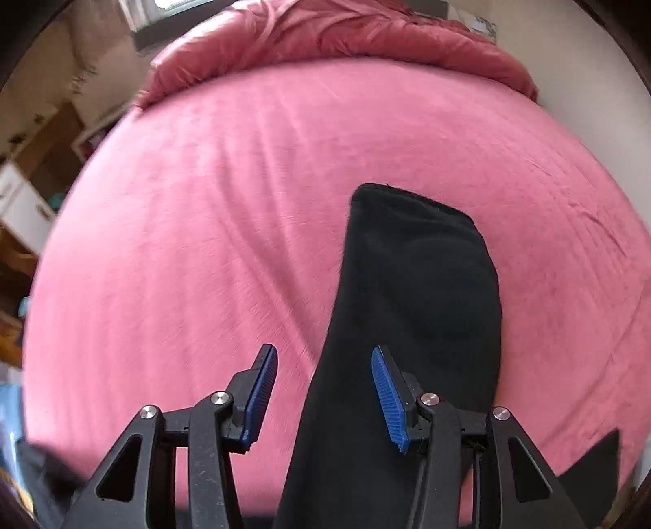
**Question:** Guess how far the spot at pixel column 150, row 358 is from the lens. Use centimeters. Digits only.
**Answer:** 17.5

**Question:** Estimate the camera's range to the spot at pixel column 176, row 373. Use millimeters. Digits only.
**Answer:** 169

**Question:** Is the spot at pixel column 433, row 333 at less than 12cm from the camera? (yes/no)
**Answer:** No.

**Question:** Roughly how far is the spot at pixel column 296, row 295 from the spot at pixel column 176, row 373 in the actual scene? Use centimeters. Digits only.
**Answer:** 11.9

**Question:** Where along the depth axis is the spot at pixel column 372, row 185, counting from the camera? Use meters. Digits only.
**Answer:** 0.228

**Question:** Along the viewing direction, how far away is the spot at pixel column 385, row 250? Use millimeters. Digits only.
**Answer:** 195

